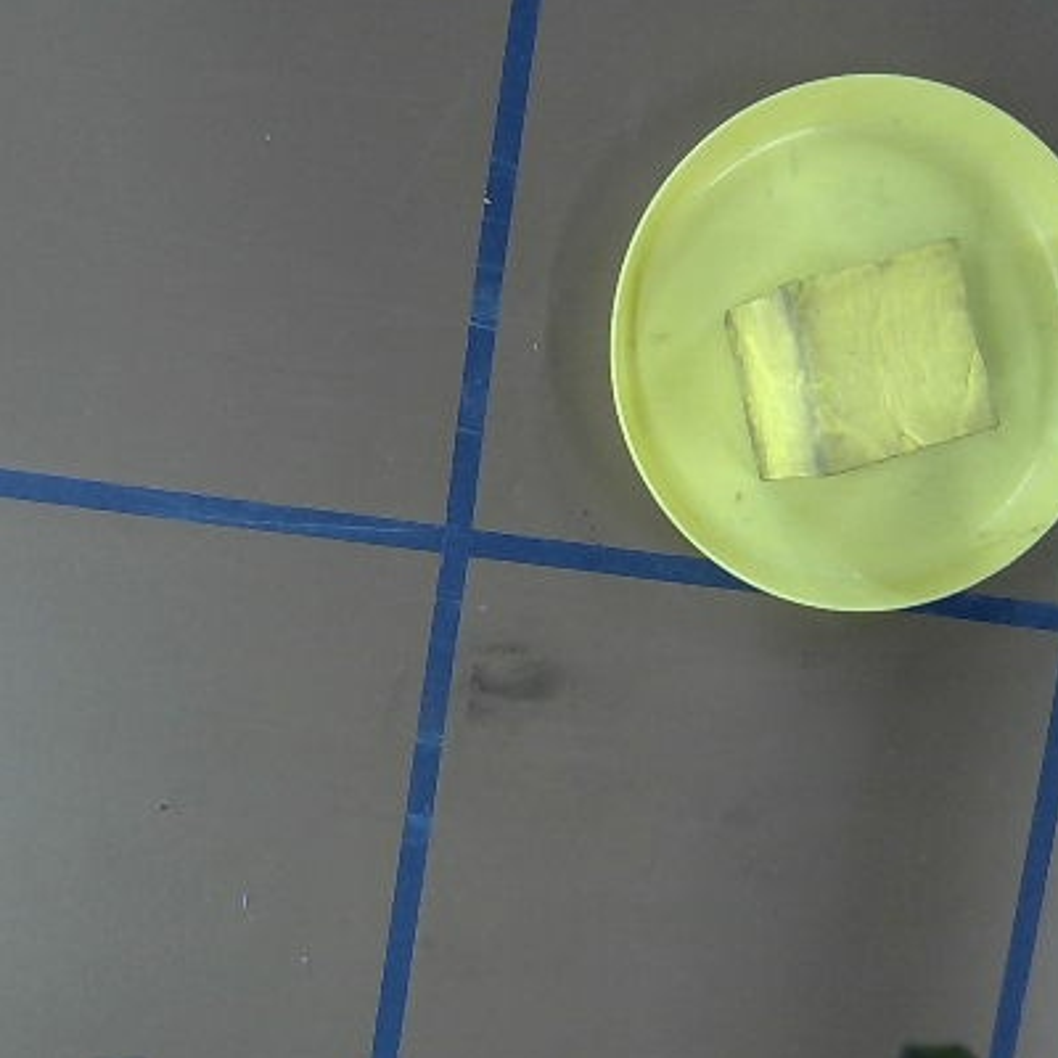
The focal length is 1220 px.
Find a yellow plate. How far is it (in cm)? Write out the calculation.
Pixel: (845, 170)
Edge pixels: (867, 75), (867, 607)
Span in the image = 607 - 75 = 532 px
Physical span ≈ 18.3 cm
Depth = focal length × physical span / span in the image = 1220 × 18.3 / 532 = 42.0 cm
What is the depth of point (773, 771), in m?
0.46
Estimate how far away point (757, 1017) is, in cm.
46.6
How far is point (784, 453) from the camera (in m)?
0.41
